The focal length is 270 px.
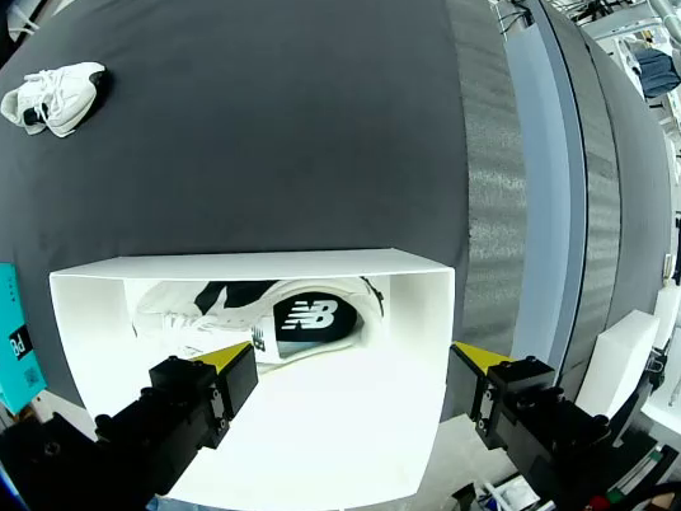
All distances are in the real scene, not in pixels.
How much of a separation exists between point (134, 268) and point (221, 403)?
0.199 metres

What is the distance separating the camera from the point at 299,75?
28.2cm

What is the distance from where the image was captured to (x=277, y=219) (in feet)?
0.998

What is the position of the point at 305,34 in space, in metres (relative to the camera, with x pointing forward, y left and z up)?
(0.272, 0.052, 0.299)

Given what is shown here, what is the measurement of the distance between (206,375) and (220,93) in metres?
0.332

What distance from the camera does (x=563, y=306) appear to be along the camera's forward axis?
48.0 centimetres

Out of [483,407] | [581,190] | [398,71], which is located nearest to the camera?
[483,407]

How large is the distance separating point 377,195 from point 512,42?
622 millimetres

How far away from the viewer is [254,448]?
1.073 ft

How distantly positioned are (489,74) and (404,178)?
26.3 cm

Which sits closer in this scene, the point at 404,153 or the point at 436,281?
the point at 436,281

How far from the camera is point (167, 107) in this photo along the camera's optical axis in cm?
26.0

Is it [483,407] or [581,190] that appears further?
[581,190]

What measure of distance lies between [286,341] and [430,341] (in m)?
0.146

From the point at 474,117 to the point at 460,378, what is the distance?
37.5cm

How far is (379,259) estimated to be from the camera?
0.801 ft

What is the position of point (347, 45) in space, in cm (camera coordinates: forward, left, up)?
(28.3, -0.6, 28.5)

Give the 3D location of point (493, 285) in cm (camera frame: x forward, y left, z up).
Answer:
(36.7, -23.6, -4.8)

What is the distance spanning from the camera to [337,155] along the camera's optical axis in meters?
0.305

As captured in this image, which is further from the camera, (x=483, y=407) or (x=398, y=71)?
(x=398, y=71)

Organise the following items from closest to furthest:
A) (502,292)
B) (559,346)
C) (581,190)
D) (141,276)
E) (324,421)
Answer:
1. (141,276)
2. (324,421)
3. (502,292)
4. (581,190)
5. (559,346)

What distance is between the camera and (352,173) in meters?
0.310

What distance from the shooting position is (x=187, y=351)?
236mm
